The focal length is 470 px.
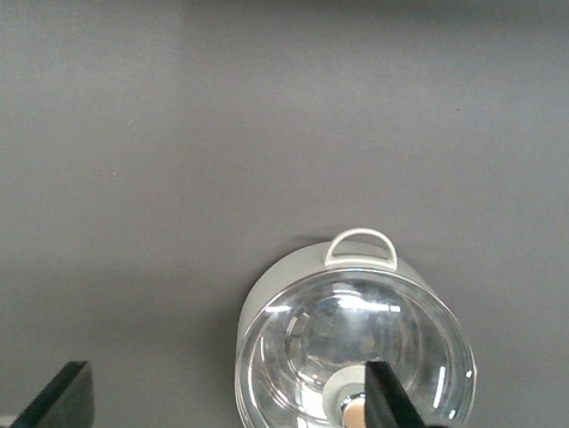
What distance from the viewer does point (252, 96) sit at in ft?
1.819

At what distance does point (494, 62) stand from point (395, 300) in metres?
0.303

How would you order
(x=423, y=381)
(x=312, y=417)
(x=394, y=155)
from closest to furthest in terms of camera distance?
1. (x=312, y=417)
2. (x=423, y=381)
3. (x=394, y=155)

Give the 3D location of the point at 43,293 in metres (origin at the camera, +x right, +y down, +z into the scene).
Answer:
(-0.312, 0.103, 0.577)

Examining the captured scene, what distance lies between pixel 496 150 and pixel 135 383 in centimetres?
54.3

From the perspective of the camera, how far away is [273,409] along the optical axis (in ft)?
1.629

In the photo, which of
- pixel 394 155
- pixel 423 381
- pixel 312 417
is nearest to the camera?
pixel 312 417

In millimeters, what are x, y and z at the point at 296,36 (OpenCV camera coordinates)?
(13, -209, 548)

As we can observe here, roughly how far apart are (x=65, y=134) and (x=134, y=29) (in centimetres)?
15.3

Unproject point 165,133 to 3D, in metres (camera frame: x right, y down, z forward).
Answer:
(-0.145, -0.098, 0.555)

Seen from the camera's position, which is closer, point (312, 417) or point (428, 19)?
point (312, 417)

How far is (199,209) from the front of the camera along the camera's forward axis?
570 millimetres

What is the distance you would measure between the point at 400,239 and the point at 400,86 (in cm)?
18.4

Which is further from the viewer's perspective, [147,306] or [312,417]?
[147,306]

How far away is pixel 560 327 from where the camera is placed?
0.613m

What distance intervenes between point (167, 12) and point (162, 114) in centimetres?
11.9

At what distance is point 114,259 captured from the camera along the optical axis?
57.5 cm

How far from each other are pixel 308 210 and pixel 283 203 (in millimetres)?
32

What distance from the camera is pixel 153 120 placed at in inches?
21.75

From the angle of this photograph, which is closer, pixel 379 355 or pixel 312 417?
pixel 312 417

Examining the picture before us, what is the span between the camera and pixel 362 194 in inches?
22.73

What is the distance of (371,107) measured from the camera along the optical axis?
1.847 ft

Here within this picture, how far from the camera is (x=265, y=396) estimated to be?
49.7 centimetres
